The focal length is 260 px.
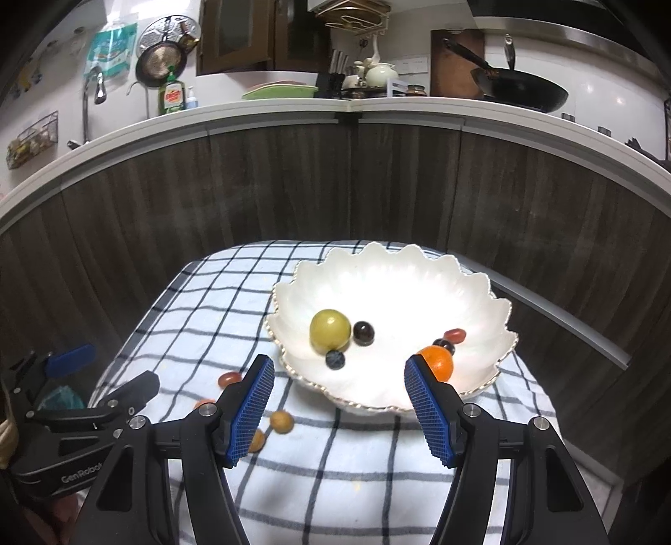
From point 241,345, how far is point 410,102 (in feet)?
2.083

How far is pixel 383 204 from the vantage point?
742 mm

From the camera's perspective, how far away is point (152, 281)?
542 mm

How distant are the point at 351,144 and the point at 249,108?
0.359m

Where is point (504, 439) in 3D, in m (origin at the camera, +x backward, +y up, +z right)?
(-0.063, -0.051, 0.055)

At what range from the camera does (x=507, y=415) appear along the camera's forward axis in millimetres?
206

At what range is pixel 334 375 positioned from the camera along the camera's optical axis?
0.269 m

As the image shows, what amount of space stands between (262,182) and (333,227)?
0.307 m

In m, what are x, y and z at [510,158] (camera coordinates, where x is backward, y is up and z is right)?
(-0.397, 0.270, 0.354)

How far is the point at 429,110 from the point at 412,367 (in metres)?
0.606

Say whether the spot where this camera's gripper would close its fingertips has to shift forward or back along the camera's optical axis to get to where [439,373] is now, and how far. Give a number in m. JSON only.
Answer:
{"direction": "forward", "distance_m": 0.098}

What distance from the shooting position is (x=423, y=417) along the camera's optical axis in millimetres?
89

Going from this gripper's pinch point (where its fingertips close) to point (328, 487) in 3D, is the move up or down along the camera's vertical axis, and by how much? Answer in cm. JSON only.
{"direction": "down", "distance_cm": 13.2}

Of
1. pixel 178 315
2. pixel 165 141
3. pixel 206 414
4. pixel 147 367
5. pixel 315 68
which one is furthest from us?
pixel 315 68

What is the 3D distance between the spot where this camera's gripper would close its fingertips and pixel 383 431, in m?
0.140

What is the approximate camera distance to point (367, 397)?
9.55 inches

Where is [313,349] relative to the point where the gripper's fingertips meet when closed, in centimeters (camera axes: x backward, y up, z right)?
(-17.0, -3.5, -3.1)

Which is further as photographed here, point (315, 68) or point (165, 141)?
point (315, 68)

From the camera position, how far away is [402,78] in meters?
0.948

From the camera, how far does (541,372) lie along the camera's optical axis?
1.604ft

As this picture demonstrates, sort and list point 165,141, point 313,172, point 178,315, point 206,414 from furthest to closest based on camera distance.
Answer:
point 313,172
point 165,141
point 178,315
point 206,414

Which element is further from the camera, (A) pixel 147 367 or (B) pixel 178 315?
(B) pixel 178 315

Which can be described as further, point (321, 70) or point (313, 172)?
point (321, 70)

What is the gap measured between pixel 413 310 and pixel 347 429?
19.9 centimetres

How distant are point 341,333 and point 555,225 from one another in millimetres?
478

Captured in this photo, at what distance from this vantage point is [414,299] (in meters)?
0.371

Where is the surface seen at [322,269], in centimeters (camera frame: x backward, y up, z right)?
(-37.0, 2.8, -2.4)
